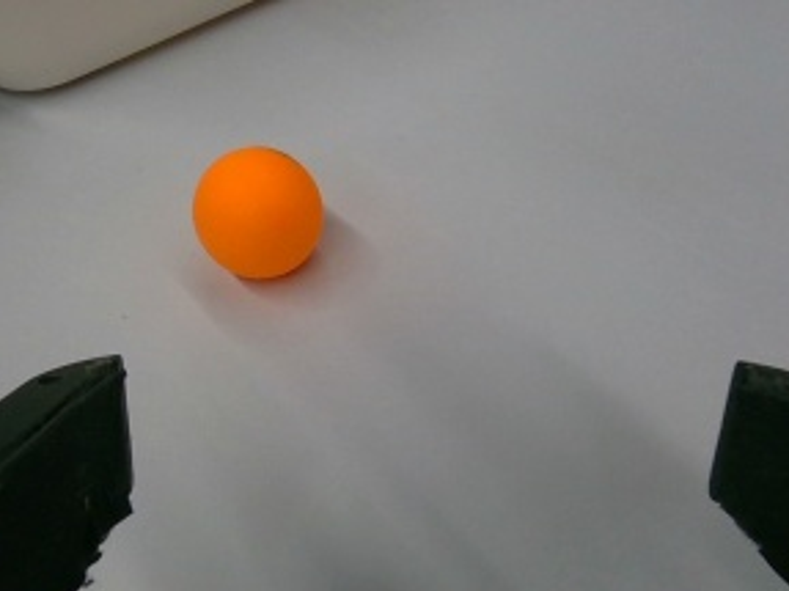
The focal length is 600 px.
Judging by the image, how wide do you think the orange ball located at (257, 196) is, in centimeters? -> About 4.0 cm.
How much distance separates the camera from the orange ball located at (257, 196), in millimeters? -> The orange ball located at (257, 196) sits about 172 mm away.
